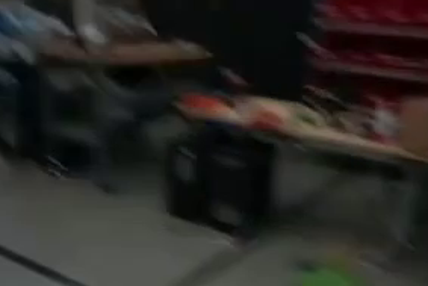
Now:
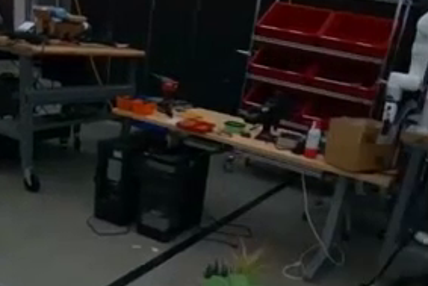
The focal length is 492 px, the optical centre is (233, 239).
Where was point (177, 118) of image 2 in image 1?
[242, 112]
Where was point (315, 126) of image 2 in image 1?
[386, 110]
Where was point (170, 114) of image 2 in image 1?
[234, 108]
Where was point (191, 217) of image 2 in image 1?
[261, 209]
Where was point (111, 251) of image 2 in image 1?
[184, 247]
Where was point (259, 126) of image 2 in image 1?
[327, 114]
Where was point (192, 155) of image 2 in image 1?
[259, 148]
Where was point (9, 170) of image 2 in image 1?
[88, 174]
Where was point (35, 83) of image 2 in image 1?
[107, 90]
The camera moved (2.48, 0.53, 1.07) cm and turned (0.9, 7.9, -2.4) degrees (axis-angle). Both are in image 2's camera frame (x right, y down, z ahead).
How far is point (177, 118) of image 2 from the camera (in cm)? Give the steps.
Match in image 1: (242, 112)
Lens distortion: small
Without the rotation = (242, 112) rotated by (-0.9, -7.9, 2.4) degrees = (179, 119)
Disparity in x = 179 - 177 = 2 px, too small to triangulate
Depth by eye: about 325.2 cm
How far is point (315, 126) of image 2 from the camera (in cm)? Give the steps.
Match in image 1: (386, 110)
Lens distortion: small
Without the rotation = (386, 110) rotated by (-0.9, -7.9, 2.4) degrees = (319, 127)
Disparity in x = 319 - 315 = 4 px, too small to triangulate
Depth by eye: about 298.2 cm
